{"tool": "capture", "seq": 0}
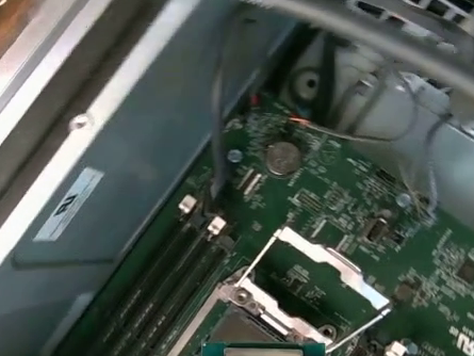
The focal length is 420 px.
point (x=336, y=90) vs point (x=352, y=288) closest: point (x=352, y=288)
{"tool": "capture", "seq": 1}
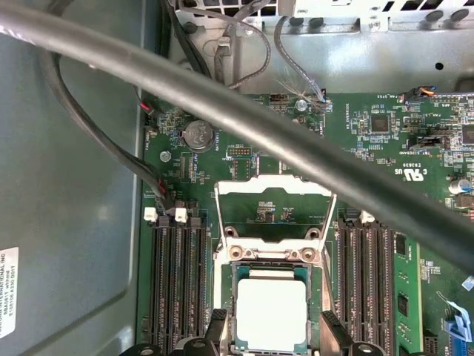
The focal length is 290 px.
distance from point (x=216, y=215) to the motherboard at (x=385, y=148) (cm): 12
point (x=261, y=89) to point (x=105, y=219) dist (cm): 14
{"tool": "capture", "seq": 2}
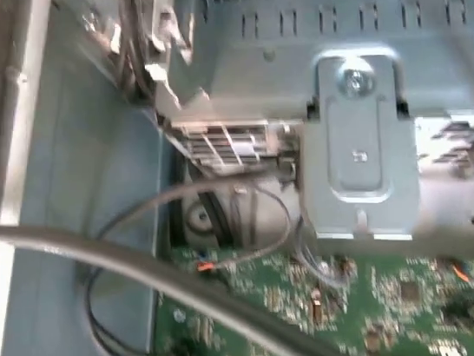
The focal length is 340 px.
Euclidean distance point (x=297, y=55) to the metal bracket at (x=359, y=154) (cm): 5
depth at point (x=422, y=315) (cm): 20
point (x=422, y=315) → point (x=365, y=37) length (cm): 16
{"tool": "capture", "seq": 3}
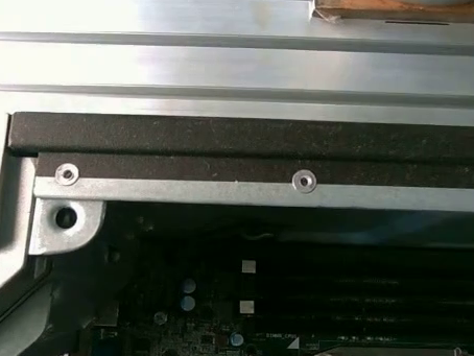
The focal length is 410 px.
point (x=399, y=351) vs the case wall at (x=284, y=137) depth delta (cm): 13
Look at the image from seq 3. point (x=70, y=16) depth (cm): 29
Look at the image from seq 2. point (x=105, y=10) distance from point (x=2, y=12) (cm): 5
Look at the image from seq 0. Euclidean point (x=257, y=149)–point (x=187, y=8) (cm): 15
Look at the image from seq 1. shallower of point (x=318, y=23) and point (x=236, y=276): point (x=236, y=276)
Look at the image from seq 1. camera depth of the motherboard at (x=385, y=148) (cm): 19
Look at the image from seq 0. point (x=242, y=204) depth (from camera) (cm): 25
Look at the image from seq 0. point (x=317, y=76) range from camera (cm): 28
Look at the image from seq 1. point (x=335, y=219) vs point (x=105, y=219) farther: point (x=335, y=219)
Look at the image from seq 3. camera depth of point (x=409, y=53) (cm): 29
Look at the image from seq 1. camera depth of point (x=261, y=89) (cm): 22
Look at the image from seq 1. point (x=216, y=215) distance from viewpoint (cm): 20
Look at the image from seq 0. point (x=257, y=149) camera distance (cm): 26
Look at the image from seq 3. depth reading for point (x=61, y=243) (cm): 8
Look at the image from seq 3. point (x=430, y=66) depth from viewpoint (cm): 29
